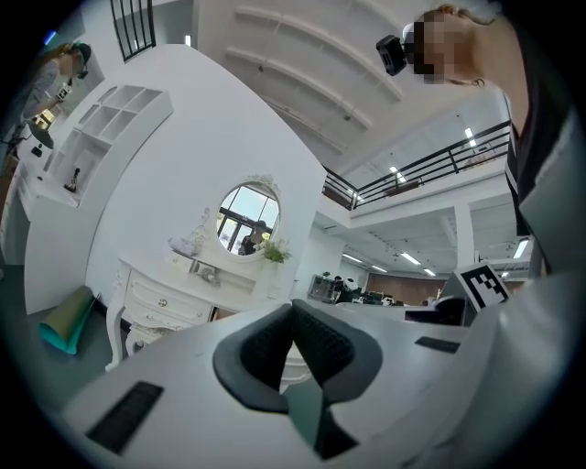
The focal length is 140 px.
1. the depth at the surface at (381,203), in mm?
2657
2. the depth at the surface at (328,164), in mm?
5160
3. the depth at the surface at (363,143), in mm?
3932
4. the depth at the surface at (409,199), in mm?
2005
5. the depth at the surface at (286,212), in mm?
1098
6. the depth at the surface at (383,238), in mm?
3568
